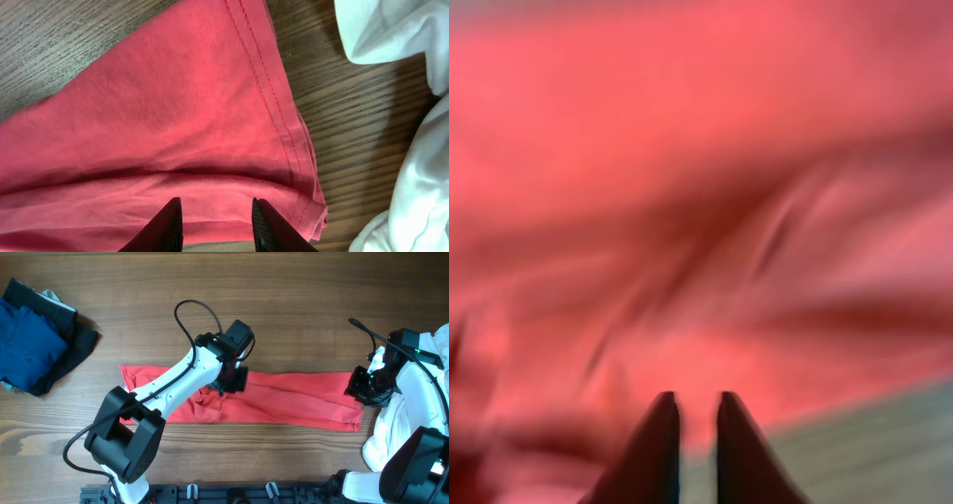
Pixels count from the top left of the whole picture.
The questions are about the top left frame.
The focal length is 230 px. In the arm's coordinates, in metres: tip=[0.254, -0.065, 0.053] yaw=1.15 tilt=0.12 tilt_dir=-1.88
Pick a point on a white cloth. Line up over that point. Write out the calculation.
White cloth: at (393, 42)
Going straight down, the gripper lands at: (233, 141)
Error right in the image ≈ 0.073 m
Error up in the image ≈ 0.064 m
Image right, in the arm's axes = (cos(yaw), sin(yaw)) = (cos(1.15), sin(1.15)) = (0.408, 0.913)
Image up, in the arm's axes = (-sin(yaw), cos(yaw)) = (-0.913, 0.408)
Move = error right × image right + error up × image up = 0.073 × (0.408, 0.913) + 0.064 × (-0.913, 0.408) = (-0.029, 0.093) m
Target = tip + move = (0.254, -0.065) + (-0.029, 0.093) = (0.225, 0.028) m
Length of the move = √((-0.029)² + 0.093²) = 0.097 m
Lined up already (within 0.02 m)? 0.097 ≥ 0.02, so no
